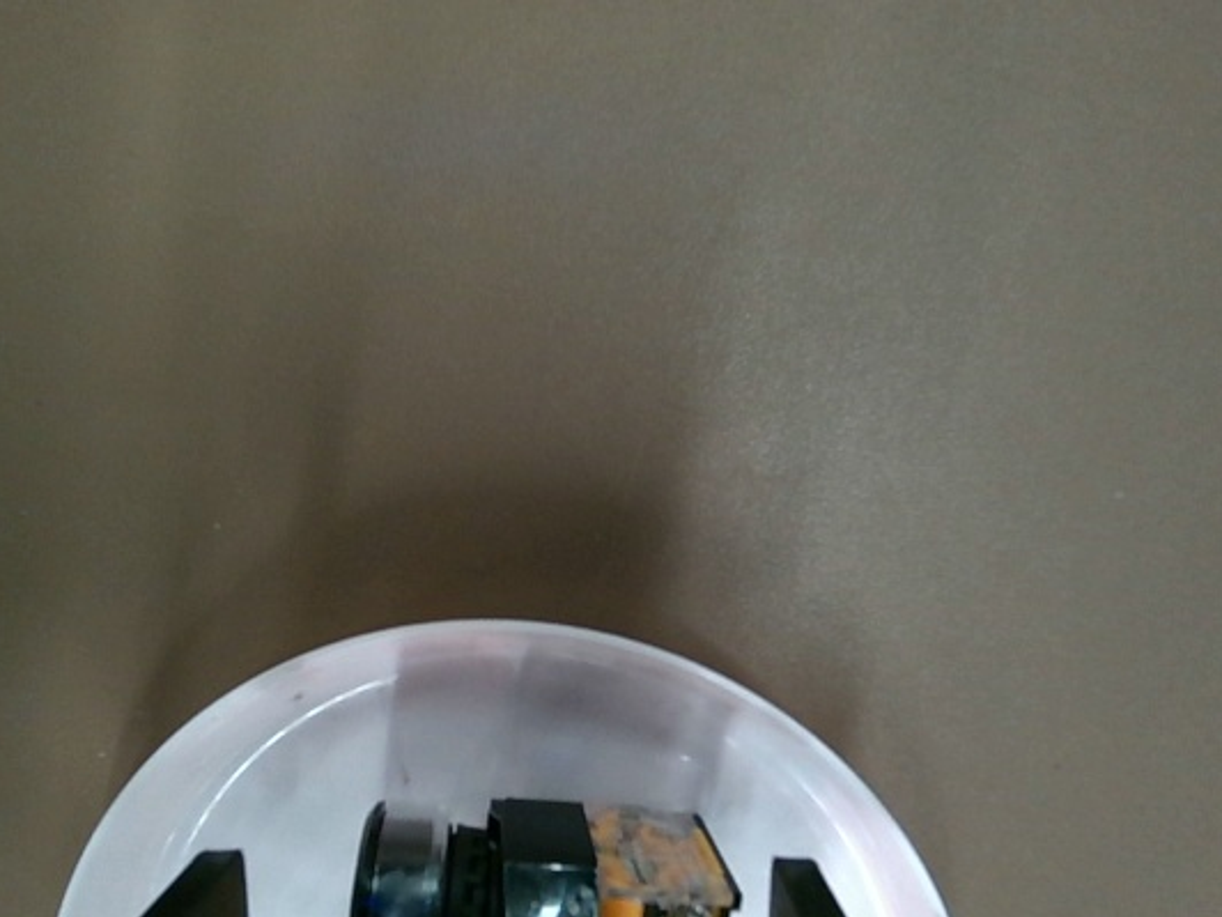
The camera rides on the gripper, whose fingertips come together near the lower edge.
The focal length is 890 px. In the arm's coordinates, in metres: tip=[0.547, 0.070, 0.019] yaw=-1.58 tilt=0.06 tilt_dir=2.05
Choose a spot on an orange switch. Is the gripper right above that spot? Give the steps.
Orange switch: pixel (570, 915)
Going straight down, the gripper lands at: (516, 879)
Gap right in the picture: about 0.011 m
Gap up in the picture: about -0.001 m
Picture right, in the arm's axes = (cos(yaw), sin(yaw)) = (cos(-1.58), sin(-1.58)) = (-0.009, -1.000)
Picture up, in the arm's axes = (-sin(yaw), cos(yaw)) = (1.000, -0.009)
Move = gap right * picture right + gap up * picture up = 0.011 * (-0.009, -1.000) + (-0.001) * (1.000, -0.009) = (-0.001, -0.011) m
Goal = tip + move = (0.547, 0.070) + (-0.001, -0.011) = (0.546, 0.059) m
Length of the move = sqrt((-0.001)^2 + (-0.011)^2) = 0.011 m
Lined up (within 0.02 m)? 0.011 < 0.02, so yes
